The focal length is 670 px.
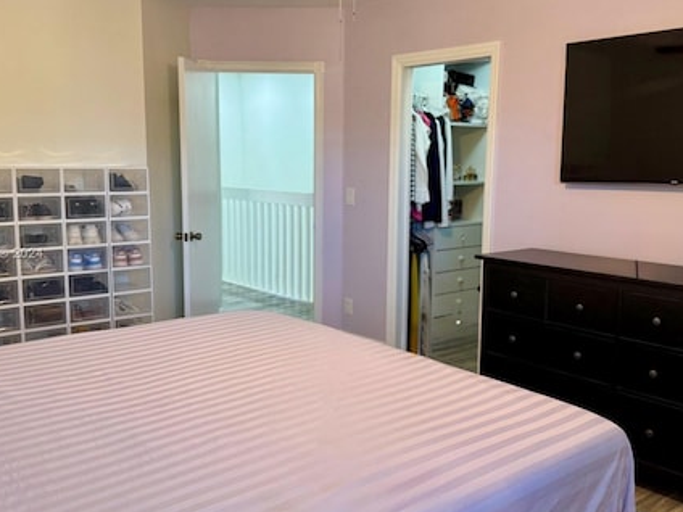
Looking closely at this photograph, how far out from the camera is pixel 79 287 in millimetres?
3630

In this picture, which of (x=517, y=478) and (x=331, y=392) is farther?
(x=331, y=392)

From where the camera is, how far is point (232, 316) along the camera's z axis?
2.99 m

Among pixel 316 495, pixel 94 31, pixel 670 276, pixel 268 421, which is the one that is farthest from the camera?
pixel 94 31

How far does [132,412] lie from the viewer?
1.86 metres

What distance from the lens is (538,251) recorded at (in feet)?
11.2

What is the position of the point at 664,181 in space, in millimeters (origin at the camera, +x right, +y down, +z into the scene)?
(1444, -335, 2965)

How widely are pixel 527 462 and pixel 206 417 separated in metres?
0.84

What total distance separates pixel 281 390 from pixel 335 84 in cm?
297

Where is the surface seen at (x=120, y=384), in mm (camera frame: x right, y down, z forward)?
(-689, 398, 2095)

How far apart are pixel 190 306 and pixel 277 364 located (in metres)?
2.07

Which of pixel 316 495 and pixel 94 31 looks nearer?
pixel 316 495

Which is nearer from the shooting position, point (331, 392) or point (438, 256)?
point (331, 392)

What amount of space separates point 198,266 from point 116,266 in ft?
2.12

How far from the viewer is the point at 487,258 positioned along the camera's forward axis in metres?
3.22

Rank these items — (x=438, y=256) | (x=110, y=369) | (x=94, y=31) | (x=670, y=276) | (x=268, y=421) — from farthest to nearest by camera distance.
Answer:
1. (x=438, y=256)
2. (x=94, y=31)
3. (x=670, y=276)
4. (x=110, y=369)
5. (x=268, y=421)

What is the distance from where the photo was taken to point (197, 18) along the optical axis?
4.45m

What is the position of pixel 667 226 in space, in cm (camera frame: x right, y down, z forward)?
(148, -14, 302)

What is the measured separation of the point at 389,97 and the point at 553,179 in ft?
4.18

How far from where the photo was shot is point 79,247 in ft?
11.7

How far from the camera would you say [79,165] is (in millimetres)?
3707

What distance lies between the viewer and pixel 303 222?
5834mm

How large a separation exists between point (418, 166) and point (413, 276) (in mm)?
743
